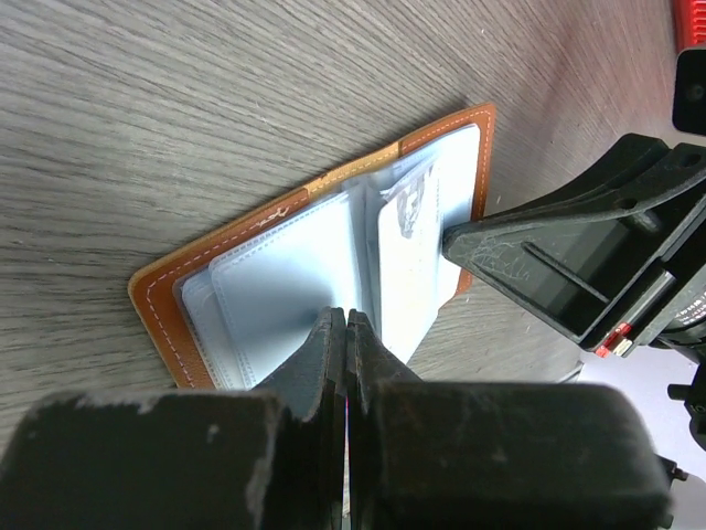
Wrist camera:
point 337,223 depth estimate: 143 millimeters
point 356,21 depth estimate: 130 millimeters
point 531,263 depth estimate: 194 millimeters
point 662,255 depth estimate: 188 millimeters
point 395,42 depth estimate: 145 millimeters
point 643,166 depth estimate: 204 millimeters
